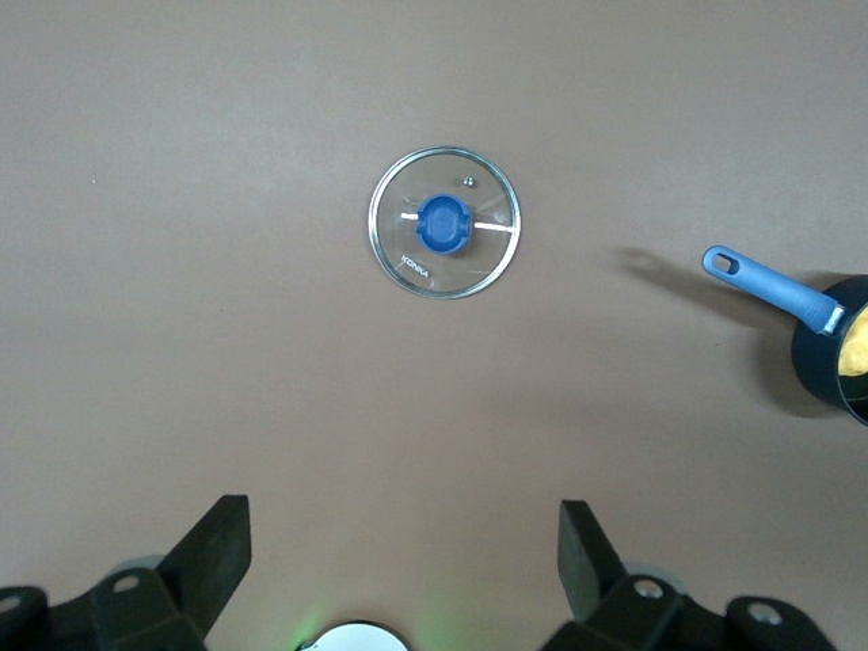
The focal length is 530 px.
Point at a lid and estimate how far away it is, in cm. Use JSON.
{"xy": [445, 221], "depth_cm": 54.7}
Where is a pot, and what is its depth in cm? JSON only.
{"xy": [819, 368], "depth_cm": 56.6}
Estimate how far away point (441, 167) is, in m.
0.593
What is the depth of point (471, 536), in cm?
67.5
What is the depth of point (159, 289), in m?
0.630
